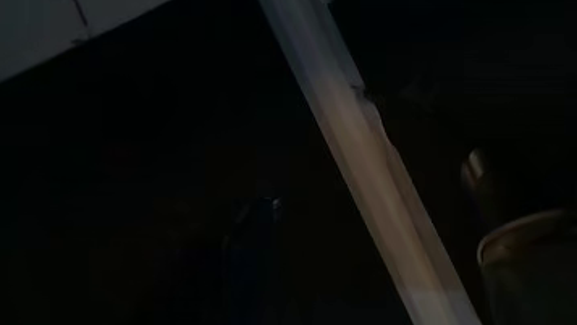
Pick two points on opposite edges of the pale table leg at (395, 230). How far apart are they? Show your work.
Real size ~ 5.8 cm
Opposite edges: (373, 241), (427, 216)
Size in the image = sqrt((427 - 373)**2 + (241 - 216)**2) = 60 px
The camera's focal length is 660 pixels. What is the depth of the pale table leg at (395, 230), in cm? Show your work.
Distance from the camera = focal length * real size / size in the image = 660 * 5.8 / 60 = 63.8 cm
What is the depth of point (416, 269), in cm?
63.6
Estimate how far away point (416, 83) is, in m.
0.638
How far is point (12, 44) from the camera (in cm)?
68.4
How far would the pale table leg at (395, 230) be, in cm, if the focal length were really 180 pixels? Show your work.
Distance from the camera = focal length * real size / size in the image = 180 * 5.8 / 60 = 17.4 cm
